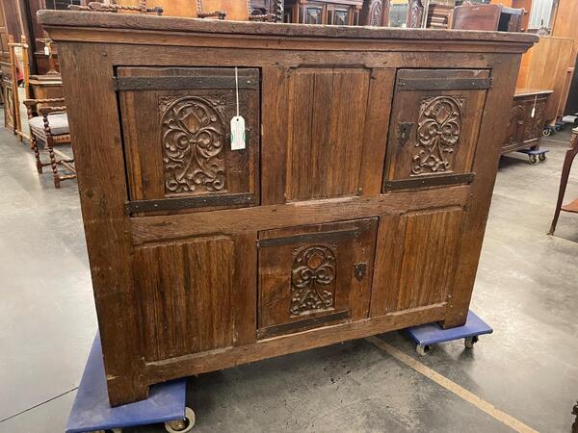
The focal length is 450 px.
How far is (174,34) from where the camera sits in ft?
4.04

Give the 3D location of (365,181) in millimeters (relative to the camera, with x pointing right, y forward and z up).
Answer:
(280, 1645, 128)

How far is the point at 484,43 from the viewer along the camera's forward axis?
5.26 ft

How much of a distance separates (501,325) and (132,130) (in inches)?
78.5

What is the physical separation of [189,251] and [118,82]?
1.85 ft

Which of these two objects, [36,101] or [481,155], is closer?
[481,155]

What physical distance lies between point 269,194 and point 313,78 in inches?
16.0

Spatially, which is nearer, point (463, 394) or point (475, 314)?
point (463, 394)

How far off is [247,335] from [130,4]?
1437mm

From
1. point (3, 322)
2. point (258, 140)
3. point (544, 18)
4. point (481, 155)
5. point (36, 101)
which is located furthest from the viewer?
point (544, 18)

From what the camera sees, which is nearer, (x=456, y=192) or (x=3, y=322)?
(x=456, y=192)

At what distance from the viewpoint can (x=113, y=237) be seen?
4.52 feet

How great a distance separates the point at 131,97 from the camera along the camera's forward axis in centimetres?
127

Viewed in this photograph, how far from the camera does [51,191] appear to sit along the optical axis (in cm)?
402

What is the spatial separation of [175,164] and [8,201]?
3.08 metres

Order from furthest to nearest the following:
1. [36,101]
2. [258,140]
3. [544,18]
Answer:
[544,18]
[36,101]
[258,140]

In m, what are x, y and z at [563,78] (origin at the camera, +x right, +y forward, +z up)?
(3.84, 6.30, 1.94)

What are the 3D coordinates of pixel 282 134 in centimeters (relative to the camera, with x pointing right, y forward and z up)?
(-2, 147, 27)

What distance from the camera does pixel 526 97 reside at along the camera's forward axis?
15.8 ft

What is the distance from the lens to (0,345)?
203 cm

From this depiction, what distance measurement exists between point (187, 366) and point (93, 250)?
547 mm

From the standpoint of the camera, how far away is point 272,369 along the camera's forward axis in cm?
193

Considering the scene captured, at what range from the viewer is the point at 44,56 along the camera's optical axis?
636 cm
